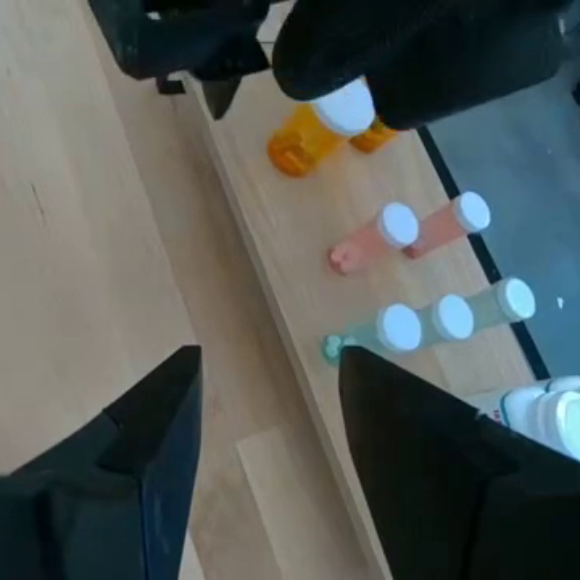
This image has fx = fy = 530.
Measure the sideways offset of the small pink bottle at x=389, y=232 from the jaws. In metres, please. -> right 0.092 m
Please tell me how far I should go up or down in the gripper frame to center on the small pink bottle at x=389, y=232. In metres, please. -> down 0.021 m
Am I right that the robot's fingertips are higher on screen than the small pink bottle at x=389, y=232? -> no
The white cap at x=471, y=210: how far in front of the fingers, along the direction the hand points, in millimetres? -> 244 mm
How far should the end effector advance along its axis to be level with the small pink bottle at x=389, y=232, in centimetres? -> 20.5 cm
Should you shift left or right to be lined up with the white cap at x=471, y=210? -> right
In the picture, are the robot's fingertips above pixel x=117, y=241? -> no
